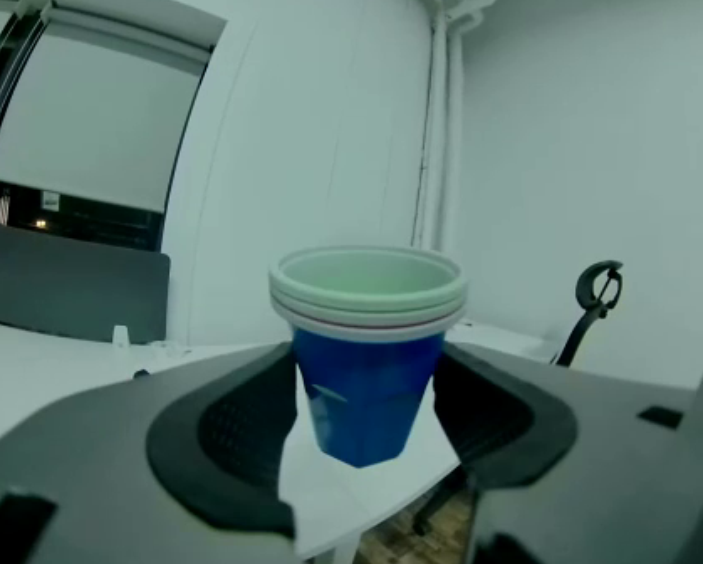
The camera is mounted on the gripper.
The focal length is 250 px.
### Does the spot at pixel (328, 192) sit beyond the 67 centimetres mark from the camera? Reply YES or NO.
YES

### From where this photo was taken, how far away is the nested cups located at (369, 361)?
About 7.7 centimetres

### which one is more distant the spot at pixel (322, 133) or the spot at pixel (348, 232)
The spot at pixel (348, 232)

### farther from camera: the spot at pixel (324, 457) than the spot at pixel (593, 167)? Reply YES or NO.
NO

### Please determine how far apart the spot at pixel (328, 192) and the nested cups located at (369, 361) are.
About 91.0 centimetres

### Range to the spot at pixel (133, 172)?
About 64.9 centimetres

